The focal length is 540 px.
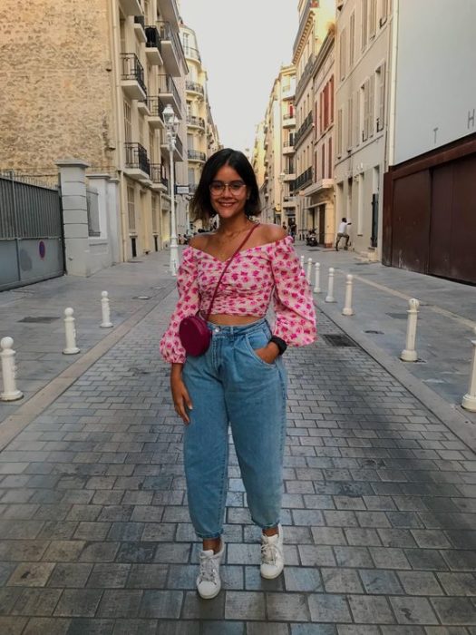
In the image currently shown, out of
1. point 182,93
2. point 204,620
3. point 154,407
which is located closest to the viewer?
point 204,620

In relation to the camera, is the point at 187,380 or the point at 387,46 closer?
the point at 187,380

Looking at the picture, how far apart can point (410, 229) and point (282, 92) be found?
5344cm

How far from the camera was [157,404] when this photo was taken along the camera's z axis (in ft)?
17.7

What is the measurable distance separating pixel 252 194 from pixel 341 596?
6.32 feet

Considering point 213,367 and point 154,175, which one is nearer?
point 213,367

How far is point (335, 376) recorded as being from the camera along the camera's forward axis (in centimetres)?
645

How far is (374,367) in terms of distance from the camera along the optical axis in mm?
6855

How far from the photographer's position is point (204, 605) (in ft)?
8.18

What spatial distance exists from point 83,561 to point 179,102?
1967 inches

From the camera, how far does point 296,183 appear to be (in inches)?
2066

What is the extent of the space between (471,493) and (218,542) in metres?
1.87

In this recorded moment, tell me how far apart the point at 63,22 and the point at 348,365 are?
22.7m

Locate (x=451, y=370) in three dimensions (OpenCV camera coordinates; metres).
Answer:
(2.58, 0.64, 6.57)

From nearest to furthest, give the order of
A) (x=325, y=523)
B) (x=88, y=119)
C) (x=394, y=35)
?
(x=325, y=523) → (x=394, y=35) → (x=88, y=119)

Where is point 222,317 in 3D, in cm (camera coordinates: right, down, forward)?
(-7, 0, 243)

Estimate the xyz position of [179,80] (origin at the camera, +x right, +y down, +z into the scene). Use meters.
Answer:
(-5.93, -24.21, 55.62)

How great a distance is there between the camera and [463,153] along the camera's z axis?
14164 millimetres

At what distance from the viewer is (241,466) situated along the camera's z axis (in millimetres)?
2592

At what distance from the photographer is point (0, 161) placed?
80.3 feet

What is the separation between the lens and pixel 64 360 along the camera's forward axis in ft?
23.4

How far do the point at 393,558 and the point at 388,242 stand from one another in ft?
63.9

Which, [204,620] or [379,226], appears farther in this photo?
[379,226]
